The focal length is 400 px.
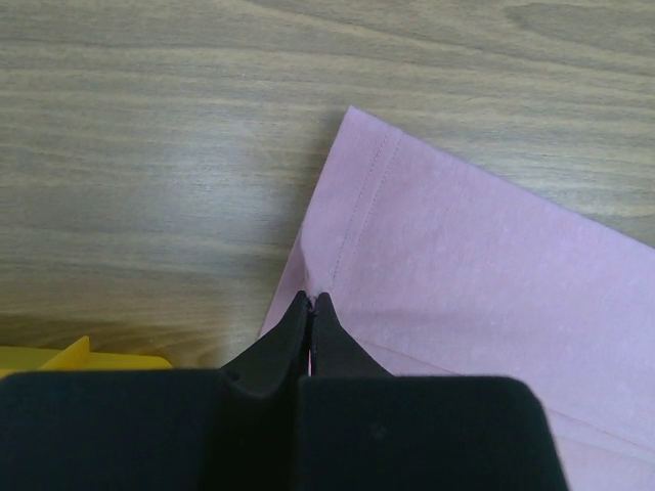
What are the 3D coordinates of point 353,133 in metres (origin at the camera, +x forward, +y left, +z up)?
(0.180, -0.011, 0.053)

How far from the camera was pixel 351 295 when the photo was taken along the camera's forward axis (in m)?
0.196

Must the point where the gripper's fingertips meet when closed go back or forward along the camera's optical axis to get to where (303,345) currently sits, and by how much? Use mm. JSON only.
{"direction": "back", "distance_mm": 55}

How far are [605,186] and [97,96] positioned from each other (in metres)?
0.241

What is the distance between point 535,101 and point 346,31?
0.094 metres

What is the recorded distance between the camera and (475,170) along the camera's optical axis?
188 mm

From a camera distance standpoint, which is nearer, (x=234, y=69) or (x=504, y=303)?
(x=234, y=69)

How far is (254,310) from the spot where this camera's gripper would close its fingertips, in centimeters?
5.4

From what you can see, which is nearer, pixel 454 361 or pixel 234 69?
pixel 234 69

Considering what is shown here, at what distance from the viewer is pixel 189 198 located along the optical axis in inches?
7.17

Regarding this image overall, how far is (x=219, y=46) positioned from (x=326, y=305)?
0.124 m

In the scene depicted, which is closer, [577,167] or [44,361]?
[44,361]

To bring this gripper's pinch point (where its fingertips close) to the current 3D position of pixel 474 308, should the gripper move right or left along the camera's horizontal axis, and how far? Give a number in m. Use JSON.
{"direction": "right", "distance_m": 0.079}

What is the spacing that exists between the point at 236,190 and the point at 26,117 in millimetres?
94

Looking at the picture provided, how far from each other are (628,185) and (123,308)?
254 millimetres

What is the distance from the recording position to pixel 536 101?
18.7 centimetres

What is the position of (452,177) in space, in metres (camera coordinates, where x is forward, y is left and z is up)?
(0.188, -0.058, 0.034)

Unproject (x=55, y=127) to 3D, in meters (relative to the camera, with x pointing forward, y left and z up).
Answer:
(0.173, 0.120, 0.054)

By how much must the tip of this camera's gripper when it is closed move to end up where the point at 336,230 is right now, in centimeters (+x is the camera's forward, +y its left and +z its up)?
(4.1, -0.9, 2.8)

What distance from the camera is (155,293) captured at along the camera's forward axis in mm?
188

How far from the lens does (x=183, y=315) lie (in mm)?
191

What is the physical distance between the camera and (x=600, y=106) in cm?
19.0

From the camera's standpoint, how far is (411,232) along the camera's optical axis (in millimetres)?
192

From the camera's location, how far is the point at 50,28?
166mm

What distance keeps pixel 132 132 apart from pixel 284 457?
16.3cm
